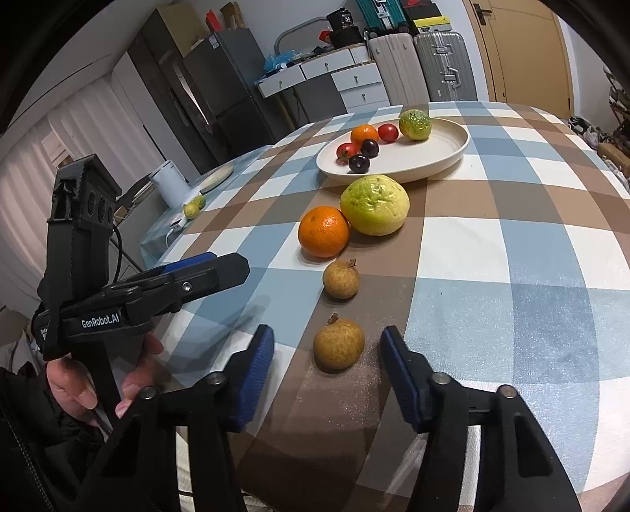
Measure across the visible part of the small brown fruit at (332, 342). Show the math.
Actual size ≈ 2.6 cm
Endpoints: (319, 330), (356, 362)
Apparent size = √((356 − 319)² + (362 − 330)²) = 49 px
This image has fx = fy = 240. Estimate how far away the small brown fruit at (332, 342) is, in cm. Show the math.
Depth = focal length × actual size ÷ apparent size = 240 × 2.6 ÷ 49 = 12.7 cm
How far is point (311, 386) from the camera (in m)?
0.13
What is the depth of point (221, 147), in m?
2.22
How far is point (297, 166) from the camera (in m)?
0.38
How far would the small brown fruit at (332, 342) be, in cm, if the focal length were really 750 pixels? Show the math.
Depth = focal length × actual size ÷ apparent size = 750 × 2.6 ÷ 49 = 39.8 cm
